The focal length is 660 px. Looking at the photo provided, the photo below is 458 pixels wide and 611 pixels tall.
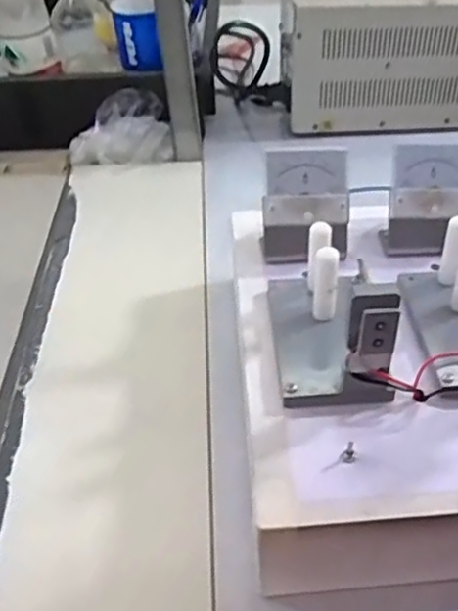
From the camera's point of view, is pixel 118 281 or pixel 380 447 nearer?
pixel 380 447

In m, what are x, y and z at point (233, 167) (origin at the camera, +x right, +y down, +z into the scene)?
(0.006, -0.162, 0.811)

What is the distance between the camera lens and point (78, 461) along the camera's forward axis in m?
0.46

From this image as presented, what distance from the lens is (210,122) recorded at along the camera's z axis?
922 mm

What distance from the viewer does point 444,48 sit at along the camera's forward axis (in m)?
0.80

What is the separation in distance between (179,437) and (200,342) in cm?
10.9

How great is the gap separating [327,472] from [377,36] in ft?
1.97

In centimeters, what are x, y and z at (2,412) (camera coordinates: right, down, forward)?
(-16.9, 8.1, 50.4)

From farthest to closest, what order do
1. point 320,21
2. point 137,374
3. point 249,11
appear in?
point 249,11 → point 320,21 → point 137,374

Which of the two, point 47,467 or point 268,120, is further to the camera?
point 268,120

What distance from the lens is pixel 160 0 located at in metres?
0.71

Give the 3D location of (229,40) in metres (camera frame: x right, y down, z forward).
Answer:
(0.003, -0.399, 1.053)

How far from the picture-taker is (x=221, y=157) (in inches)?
32.32

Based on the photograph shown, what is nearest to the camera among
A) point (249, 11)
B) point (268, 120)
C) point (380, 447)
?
point (380, 447)

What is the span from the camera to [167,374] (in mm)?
542

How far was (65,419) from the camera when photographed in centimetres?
49.1

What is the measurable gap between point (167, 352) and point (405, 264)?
0.685ft

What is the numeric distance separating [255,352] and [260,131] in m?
0.57

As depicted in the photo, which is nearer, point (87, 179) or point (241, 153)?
point (87, 179)

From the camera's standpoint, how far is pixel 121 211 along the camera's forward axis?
719 mm

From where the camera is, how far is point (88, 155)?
80.1 cm

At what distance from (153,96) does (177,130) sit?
5.3cm

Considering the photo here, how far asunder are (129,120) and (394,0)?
1.121ft
